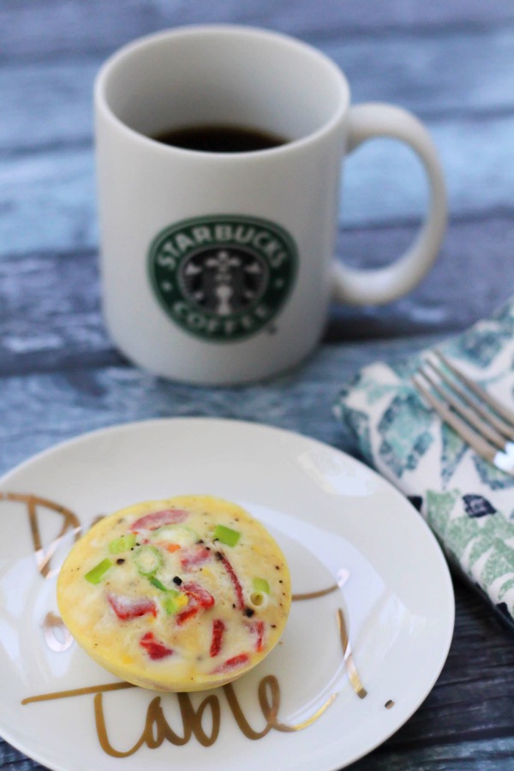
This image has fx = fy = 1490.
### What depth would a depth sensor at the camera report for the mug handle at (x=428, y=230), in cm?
50.0

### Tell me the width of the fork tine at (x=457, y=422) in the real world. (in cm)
0.4

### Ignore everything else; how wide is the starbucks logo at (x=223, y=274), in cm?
4.5

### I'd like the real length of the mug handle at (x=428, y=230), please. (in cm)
6.5

